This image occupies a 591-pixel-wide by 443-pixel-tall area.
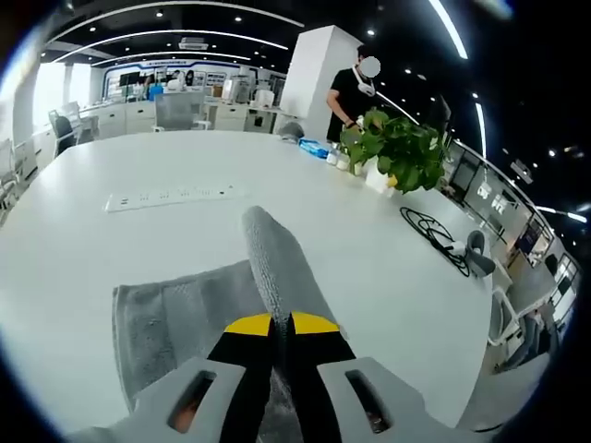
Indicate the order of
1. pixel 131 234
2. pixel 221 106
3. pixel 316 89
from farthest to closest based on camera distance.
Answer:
pixel 316 89
pixel 221 106
pixel 131 234

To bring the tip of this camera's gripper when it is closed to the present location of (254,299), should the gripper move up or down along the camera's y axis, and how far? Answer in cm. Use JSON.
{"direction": "down", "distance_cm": 3.4}

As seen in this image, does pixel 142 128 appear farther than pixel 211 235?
Yes

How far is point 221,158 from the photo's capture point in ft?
1.728

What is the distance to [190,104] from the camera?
1779 millimetres

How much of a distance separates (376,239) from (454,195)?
21.042 feet

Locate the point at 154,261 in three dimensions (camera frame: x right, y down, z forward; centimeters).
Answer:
(-17.4, 4.7, 20.8)

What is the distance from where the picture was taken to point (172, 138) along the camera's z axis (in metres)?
0.593

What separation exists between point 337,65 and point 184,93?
251.4 centimetres

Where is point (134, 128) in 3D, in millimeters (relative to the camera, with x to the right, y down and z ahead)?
(-1846, -1151, 1569)

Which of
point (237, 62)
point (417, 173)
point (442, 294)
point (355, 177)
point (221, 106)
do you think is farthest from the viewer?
point (237, 62)

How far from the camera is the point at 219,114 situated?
84.24 inches

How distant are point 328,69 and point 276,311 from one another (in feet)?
11.787

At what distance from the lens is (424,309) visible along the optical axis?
25.5 cm

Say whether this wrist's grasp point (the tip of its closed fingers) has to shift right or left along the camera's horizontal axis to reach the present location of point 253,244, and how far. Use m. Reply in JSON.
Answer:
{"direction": "left", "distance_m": 0.025}

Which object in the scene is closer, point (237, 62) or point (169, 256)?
point (169, 256)

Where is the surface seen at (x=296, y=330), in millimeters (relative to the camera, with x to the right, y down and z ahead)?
(4, 53, 89)

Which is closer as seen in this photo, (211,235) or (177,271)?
(177,271)

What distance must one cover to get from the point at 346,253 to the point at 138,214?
37.0 cm

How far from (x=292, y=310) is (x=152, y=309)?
0.515 ft

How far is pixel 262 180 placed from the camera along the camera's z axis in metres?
0.468

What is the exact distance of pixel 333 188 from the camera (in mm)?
550

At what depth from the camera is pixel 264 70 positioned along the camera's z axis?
4762 mm

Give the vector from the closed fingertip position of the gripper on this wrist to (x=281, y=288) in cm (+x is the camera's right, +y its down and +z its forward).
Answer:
(-0.3, -0.9, 0.0)

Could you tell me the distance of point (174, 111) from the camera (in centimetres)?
165.2

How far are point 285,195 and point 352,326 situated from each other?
12.21 inches

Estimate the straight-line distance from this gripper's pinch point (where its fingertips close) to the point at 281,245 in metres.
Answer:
0.046
